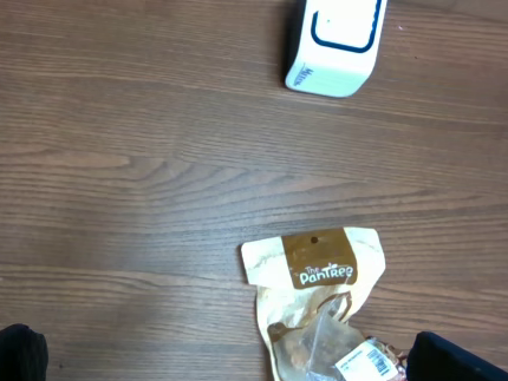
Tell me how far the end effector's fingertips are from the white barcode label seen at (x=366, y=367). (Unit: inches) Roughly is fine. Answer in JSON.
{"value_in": 13}
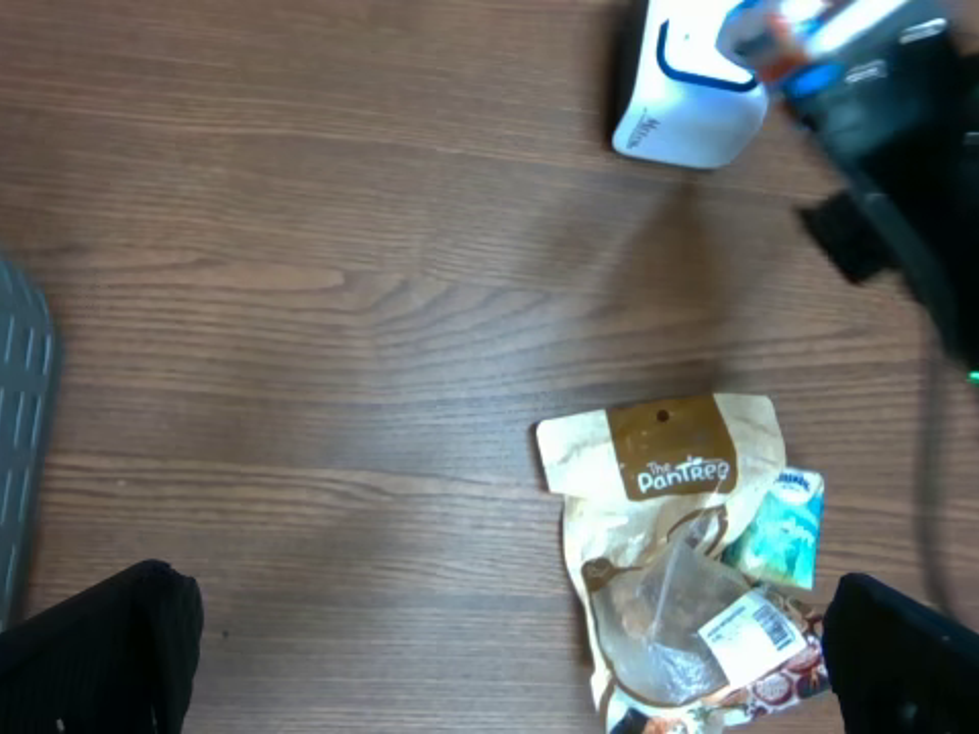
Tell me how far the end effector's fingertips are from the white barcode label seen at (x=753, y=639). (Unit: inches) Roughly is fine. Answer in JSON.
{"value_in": 13}
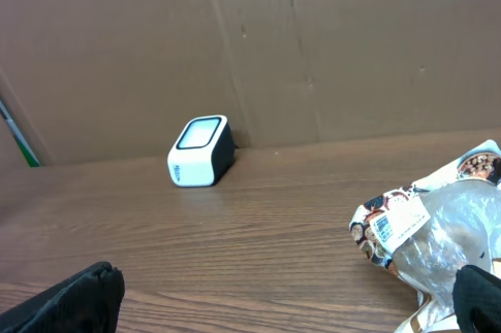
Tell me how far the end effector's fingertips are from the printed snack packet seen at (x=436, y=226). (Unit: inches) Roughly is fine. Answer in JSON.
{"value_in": 7}
